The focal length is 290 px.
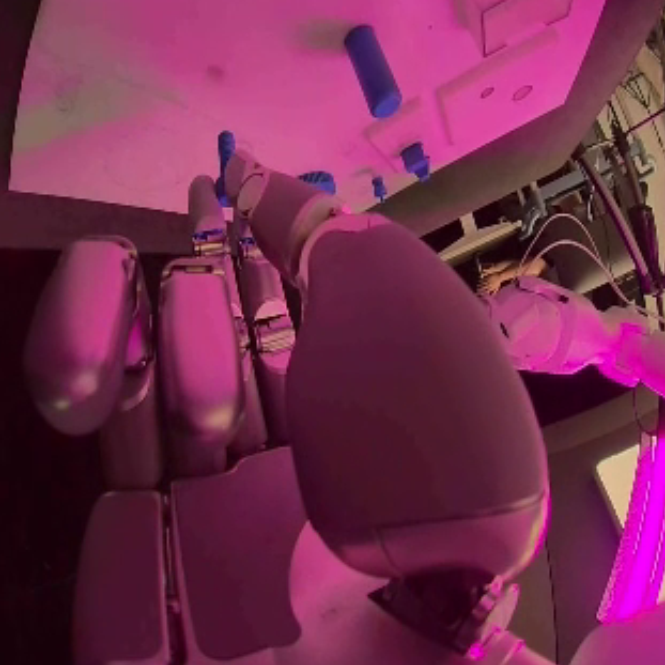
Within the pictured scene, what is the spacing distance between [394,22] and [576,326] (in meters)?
0.398

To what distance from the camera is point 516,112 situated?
9.43 inches

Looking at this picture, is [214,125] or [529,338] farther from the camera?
[529,338]

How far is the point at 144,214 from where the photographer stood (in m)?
0.208

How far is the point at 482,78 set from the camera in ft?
0.580

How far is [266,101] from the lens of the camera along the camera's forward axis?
0.499ft

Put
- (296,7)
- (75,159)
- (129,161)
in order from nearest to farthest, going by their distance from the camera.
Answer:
(296,7) < (75,159) < (129,161)

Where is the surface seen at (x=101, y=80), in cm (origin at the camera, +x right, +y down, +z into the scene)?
(-11.3, -9.4, 8.8)

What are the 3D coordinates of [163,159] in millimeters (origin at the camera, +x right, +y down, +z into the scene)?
(-117, -93, 162)

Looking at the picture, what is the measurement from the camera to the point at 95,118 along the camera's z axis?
105 mm

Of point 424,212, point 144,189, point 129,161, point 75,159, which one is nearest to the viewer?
point 75,159

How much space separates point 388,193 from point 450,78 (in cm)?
20.7

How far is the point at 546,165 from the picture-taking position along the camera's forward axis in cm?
50.0

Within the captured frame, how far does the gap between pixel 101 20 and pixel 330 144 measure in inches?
7.36

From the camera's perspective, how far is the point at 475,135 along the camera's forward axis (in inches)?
10.79

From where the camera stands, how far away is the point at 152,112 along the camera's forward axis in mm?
123

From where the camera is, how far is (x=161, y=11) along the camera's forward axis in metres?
0.075

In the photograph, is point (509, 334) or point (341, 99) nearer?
point (341, 99)

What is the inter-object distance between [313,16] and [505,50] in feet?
0.511

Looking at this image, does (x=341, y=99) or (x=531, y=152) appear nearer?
(x=341, y=99)

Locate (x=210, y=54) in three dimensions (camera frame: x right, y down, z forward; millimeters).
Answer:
(-60, -108, 106)

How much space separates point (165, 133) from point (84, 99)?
0.056 metres

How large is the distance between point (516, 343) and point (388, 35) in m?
0.328
